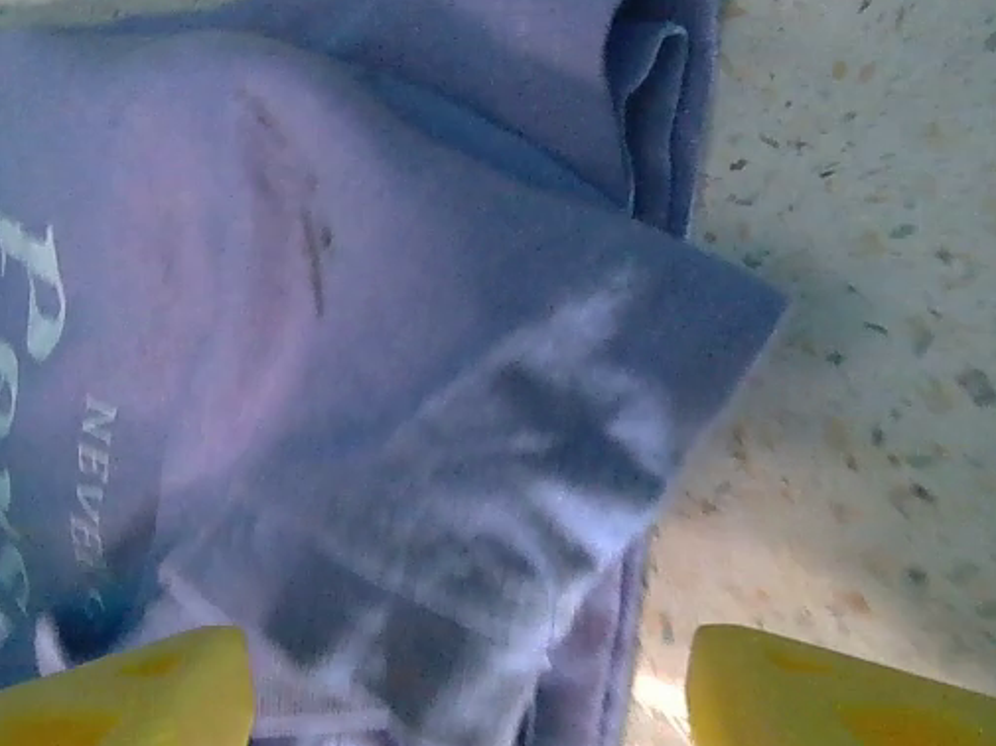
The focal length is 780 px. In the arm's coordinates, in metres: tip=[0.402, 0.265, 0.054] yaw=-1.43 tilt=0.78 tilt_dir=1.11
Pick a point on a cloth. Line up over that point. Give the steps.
Cloth: at (310, 328)
Spot straight below the gripper: (616, 585)
Offset right in the image ≈ -0.035 m
Offset up in the image ≈ 0.040 m
Image right, in the arm's axes = (cos(yaw), sin(yaw)) = (cos(-1.43), sin(-1.43)) = (0.140, -0.990)
Image up, in the arm's axes = (-sin(yaw), cos(yaw)) = (0.990, 0.140)
Move = offset right × image right + offset up × image up = -0.035 × (0.140, -0.990) + 0.040 × (0.990, 0.140) = (0.035, 0.040) m
Target = tip + move = (0.402, 0.265) + (0.035, 0.040) = (0.437, 0.305) m
Distance to move = √(0.035² + 0.040²) = 0.053 m
Already lined up (within 0.02 m)? 0.053 ≥ 0.02, so no
